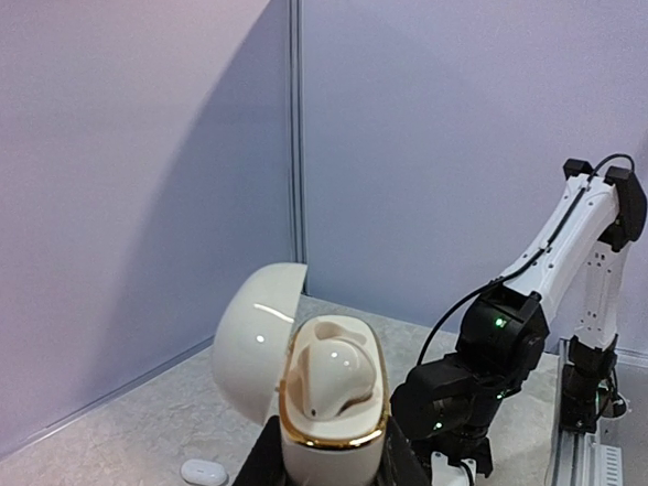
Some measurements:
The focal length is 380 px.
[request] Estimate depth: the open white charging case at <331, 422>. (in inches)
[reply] approx. 2.6 inches
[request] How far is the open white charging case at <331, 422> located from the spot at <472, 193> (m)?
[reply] approx. 0.805 meters
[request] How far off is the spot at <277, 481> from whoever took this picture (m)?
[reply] approx. 0.070 meters
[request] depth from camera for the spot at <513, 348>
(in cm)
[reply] approx. 30.8 centimeters
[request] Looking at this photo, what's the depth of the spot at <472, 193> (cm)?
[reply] approx. 78.6 centimeters
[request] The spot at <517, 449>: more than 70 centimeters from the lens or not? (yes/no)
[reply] no
